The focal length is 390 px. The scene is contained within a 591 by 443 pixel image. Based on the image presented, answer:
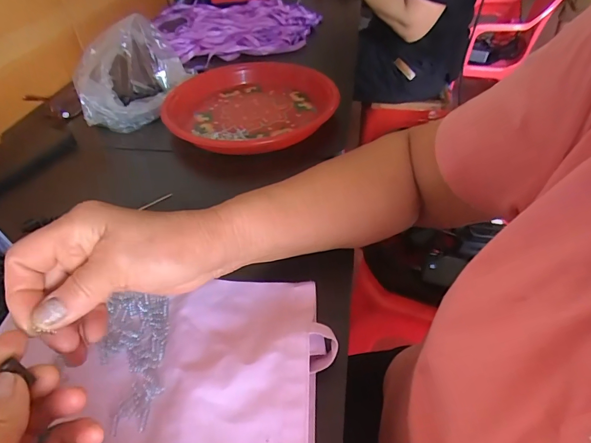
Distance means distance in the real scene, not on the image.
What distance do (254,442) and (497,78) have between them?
183.6 centimetres

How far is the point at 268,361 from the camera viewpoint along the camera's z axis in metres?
0.259

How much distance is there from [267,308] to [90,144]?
0.387m

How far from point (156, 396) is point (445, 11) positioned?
101.7 cm

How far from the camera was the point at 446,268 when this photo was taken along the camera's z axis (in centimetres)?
66.4

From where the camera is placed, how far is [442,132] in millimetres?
313

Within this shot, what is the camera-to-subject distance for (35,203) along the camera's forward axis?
500 millimetres

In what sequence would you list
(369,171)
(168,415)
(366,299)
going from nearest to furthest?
(168,415), (369,171), (366,299)

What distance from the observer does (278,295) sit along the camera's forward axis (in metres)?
0.321

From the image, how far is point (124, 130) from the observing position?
1.771 feet

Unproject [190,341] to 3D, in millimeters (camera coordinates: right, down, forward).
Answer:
(-78, 88, 283)

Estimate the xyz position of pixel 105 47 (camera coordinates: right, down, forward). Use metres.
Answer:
(-0.255, -0.232, 0.508)

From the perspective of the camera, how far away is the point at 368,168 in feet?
1.110

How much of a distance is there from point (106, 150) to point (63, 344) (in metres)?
0.352

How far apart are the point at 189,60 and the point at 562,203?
0.664 m

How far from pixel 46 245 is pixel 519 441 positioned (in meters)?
0.272

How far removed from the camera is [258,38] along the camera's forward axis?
28.71 inches

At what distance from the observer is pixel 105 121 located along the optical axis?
51.8 cm

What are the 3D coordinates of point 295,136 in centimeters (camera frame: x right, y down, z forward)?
(0.0, -10.5, 47.7)

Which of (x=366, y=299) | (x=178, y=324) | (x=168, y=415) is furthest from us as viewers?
(x=366, y=299)

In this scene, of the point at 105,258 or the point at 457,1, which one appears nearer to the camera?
the point at 105,258

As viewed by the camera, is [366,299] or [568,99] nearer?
[568,99]

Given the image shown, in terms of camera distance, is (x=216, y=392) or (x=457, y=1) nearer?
(x=216, y=392)
